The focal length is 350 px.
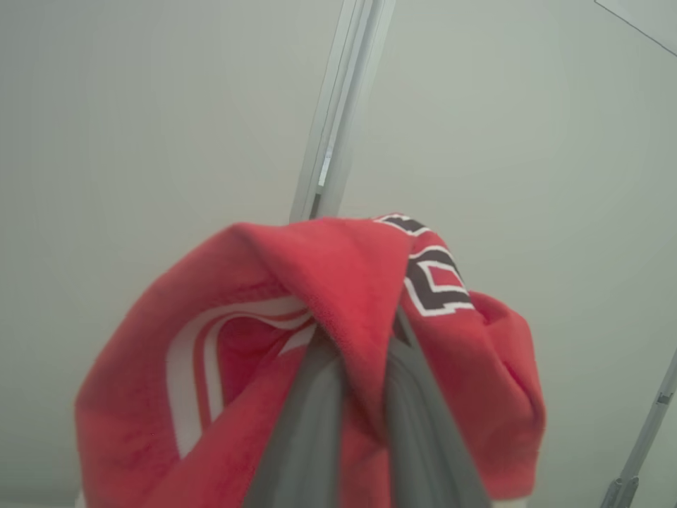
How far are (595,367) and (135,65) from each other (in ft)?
3.490

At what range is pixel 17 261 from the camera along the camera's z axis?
1.676ft

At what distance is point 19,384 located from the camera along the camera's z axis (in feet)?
1.764

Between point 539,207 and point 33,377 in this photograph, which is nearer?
point 33,377

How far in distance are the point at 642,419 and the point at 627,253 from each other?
18.83 inches

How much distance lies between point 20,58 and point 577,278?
1.012m

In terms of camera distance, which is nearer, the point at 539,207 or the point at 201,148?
the point at 201,148

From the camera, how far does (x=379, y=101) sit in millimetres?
577

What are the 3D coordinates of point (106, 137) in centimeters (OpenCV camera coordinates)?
(-32.1, -16.2, 50.7)

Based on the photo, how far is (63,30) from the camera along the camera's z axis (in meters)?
0.475

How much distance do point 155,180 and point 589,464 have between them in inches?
45.56

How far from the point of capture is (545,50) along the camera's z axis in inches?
24.02

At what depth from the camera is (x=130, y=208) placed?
528 mm

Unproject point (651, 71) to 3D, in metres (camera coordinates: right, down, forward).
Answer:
(0.654, -0.385, 0.655)

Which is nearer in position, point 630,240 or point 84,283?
point 84,283

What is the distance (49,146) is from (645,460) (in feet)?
4.917

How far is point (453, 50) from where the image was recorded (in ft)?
1.914

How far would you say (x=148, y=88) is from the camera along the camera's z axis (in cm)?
50.7

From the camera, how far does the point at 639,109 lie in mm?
664

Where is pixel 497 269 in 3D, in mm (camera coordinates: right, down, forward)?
(320, 30, 665)

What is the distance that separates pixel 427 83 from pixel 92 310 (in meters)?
0.643
